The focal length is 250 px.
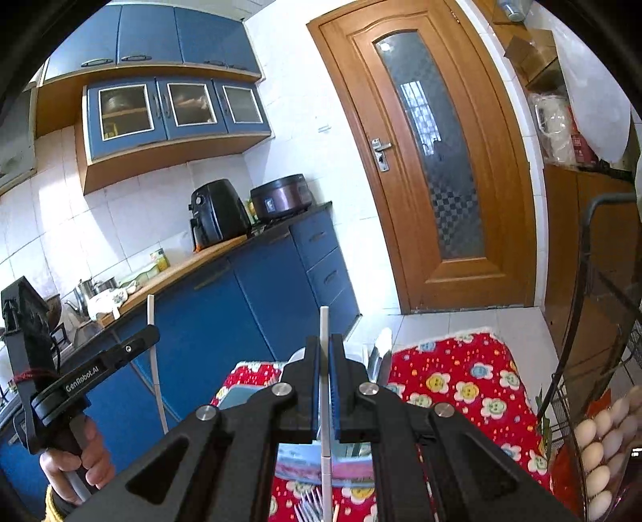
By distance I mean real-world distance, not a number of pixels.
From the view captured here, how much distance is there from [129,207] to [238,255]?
0.68 m

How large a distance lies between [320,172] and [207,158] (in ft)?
2.32

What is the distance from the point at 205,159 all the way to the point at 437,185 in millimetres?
1323

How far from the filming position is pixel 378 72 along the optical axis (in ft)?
2.97

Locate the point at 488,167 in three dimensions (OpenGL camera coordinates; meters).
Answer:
(0.804, 0.538, -0.900)

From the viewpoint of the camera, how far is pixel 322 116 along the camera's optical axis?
3.823 ft

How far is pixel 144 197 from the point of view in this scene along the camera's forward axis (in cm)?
94.4

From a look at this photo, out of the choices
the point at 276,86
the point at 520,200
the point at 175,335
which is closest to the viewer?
the point at 175,335

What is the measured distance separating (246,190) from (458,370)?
159.0cm

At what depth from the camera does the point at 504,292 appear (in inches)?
43.65

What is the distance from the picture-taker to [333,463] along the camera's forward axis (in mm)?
189

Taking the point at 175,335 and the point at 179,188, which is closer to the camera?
the point at 175,335

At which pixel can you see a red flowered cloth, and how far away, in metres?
(462,382), 0.309 metres

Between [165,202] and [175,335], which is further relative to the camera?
[165,202]

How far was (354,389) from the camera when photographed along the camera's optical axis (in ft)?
0.30

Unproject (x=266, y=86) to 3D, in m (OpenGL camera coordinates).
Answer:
(-0.355, 1.224, -1.185)

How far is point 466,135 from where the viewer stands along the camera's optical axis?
0.88m

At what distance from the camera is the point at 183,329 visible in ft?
2.12
